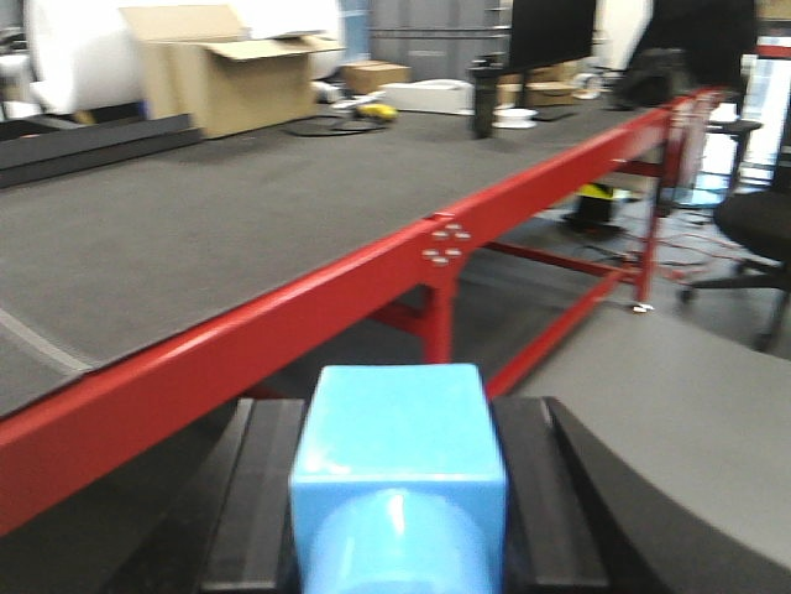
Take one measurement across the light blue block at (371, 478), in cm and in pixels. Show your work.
Real size ≈ 3.2 cm
Edge pixels: (289, 478), (507, 478)
Apparent size = 507 - 289 = 218 px
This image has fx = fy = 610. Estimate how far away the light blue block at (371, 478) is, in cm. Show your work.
Distance from the camera = focal length · real size / apparent size = 610 · 3.2 / 218 = 9.0 cm
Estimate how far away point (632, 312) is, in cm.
285.4
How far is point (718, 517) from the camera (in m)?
1.756
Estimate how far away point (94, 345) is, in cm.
67.3
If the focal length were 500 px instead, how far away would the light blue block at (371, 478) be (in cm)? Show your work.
Distance from the camera = focal length · real size / apparent size = 500 · 3.2 / 218 = 7.3 cm
